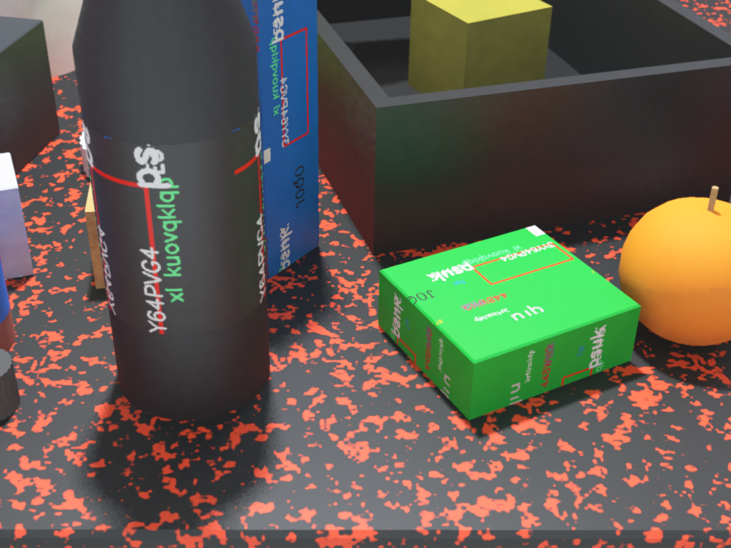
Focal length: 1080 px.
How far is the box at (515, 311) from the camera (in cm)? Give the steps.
Actual size ≈ 8.6 cm
Edge pixels: (405, 352), (604, 279)
Size in pixels = √((604 − 405)² + (352 − 279)²) = 212 px
Depth = focal length × actual size ÷ size in pixels = 1080 × 8.6 ÷ 212 = 43.8 cm
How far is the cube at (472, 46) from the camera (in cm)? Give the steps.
Actual size ≈ 8.1 cm
Edge pixels: (410, 46), (547, 46)
Size in pixels = 547 − 410 = 137 px
Depth = focal length × actual size ÷ size in pixels = 1080 × 8.1 ÷ 137 = 63.9 cm
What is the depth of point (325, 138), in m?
0.560
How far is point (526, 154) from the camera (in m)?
0.504
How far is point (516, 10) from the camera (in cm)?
61.2
